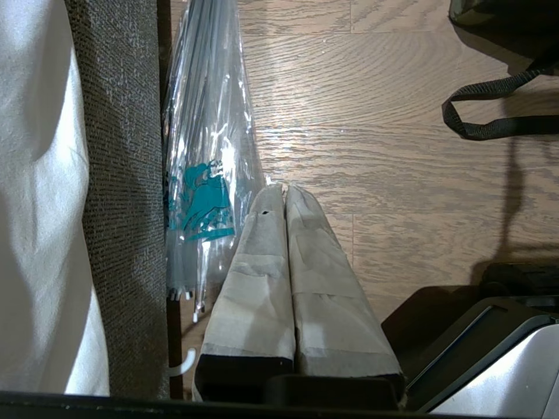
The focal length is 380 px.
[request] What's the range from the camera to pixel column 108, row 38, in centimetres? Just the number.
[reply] 28
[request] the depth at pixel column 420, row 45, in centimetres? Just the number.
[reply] 55
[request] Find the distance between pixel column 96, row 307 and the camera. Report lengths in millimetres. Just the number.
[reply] 233
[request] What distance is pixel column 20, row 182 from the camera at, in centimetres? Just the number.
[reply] 17
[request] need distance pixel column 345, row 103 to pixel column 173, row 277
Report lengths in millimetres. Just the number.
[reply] 339
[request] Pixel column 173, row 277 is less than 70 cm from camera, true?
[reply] Yes.
